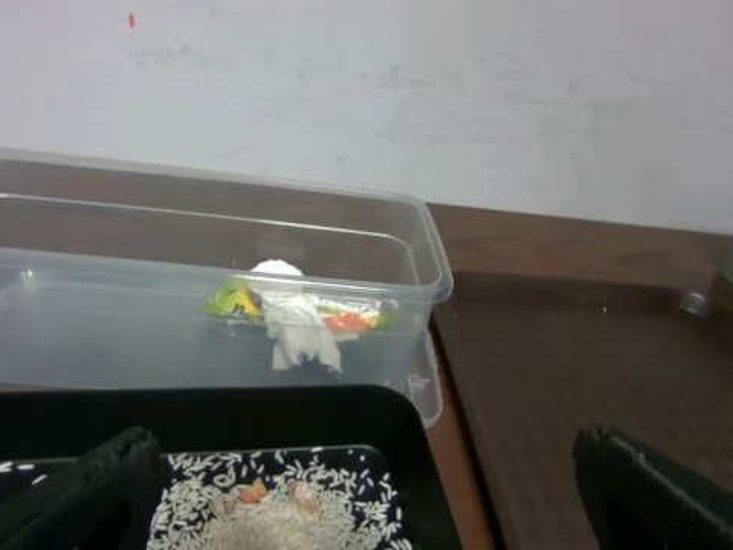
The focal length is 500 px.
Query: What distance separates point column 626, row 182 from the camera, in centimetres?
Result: About 61.8 cm
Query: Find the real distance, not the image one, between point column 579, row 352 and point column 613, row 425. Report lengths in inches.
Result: About 2.9 in
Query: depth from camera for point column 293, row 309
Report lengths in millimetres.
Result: About 260 mm
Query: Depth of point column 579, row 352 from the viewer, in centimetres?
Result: About 39.5 cm
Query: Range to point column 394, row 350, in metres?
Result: About 0.282 m
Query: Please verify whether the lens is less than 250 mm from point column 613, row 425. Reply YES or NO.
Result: NO
